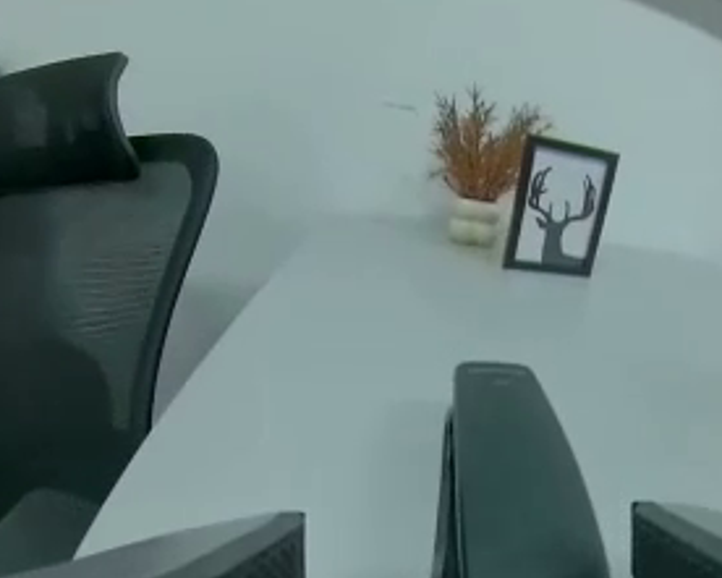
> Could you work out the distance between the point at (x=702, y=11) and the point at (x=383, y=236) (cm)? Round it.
91 cm
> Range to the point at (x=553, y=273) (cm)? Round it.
56 cm
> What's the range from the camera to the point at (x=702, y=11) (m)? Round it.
0.59 m
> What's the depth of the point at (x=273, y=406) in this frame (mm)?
252 mm
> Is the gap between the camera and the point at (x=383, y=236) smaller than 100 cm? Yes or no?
yes
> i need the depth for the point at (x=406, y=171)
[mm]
802 mm
